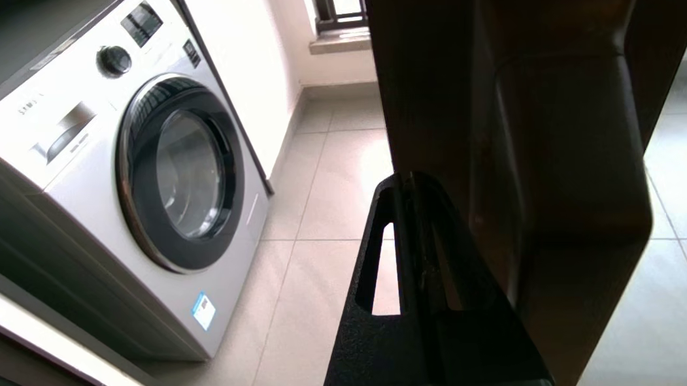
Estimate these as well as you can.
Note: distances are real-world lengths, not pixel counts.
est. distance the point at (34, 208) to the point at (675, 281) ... 153.6 centimeters
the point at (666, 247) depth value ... 116.7 centimeters
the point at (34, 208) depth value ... 79.6 centimeters
